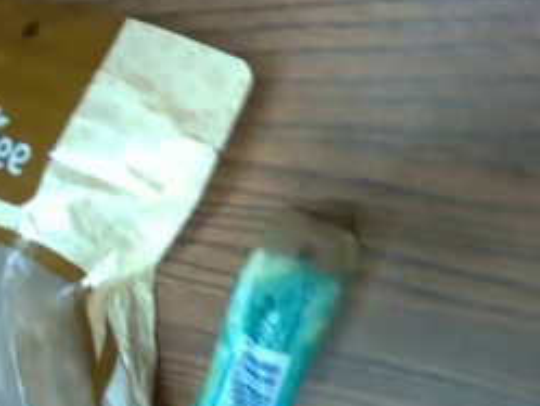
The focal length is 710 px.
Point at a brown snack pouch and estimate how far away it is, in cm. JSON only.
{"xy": [70, 109], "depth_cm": 20.9}
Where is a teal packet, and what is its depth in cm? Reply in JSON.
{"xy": [287, 298], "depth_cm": 19.4}
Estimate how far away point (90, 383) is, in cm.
24.8
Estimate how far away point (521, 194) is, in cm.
21.4
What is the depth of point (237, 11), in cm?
22.8
